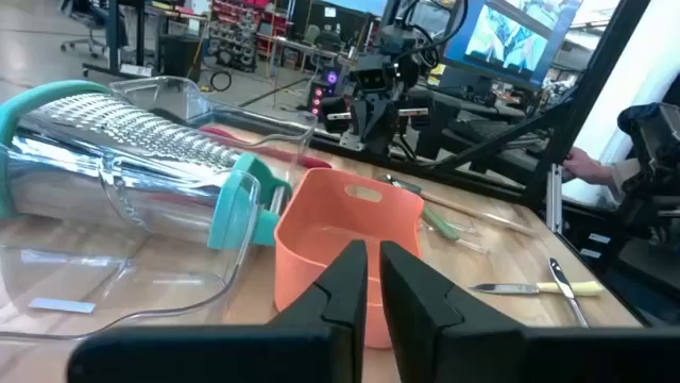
- From where this photo was taken, how far away is the point at (x=426, y=352)?
- 7 cm
- From the point at (x=107, y=152), how far is the point at (x=114, y=77)?
- 289 cm
- What's the as-the-crow-flies distance from the point at (x=466, y=134) to the point at (x=426, y=352)?
- 80 cm
